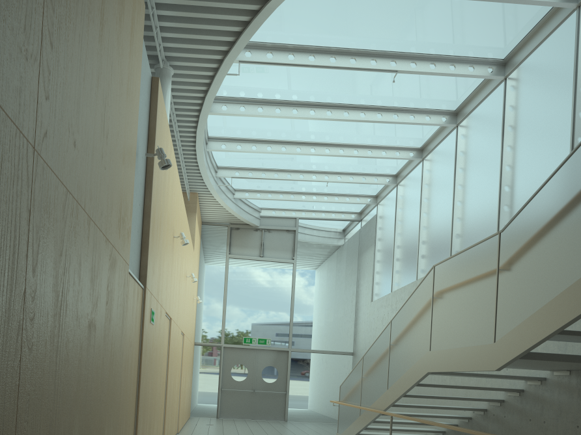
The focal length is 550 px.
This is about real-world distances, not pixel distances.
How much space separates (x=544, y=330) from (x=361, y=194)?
11572mm

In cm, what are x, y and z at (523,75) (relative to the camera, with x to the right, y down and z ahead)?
(328, -192, 857)

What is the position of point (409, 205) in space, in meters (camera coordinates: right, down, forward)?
(2.66, -0.23, 12.87)

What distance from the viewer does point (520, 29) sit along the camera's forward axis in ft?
27.4

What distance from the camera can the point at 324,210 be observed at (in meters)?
17.2

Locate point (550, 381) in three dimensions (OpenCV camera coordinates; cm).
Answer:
(313, 191, 635)

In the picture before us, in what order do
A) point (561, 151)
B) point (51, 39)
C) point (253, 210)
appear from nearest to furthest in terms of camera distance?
point (51, 39) → point (561, 151) → point (253, 210)

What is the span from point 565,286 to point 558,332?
336mm

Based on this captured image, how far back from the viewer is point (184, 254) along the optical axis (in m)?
10.2

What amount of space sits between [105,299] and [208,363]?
41.2 ft

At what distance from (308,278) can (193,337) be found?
3.97 m

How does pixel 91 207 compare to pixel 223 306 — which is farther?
pixel 223 306

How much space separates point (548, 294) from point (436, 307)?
7.23 ft

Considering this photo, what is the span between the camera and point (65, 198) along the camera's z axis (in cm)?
268

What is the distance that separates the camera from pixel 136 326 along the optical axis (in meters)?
5.03

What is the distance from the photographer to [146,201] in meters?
5.65

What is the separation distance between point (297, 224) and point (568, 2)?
408 inches

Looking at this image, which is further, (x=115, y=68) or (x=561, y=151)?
(x=561, y=151)

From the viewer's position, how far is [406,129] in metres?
11.5

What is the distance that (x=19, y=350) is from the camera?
2.03m

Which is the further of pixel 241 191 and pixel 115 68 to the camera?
pixel 241 191

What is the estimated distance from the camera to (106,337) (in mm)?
3578

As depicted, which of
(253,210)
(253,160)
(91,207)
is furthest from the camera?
(253,210)
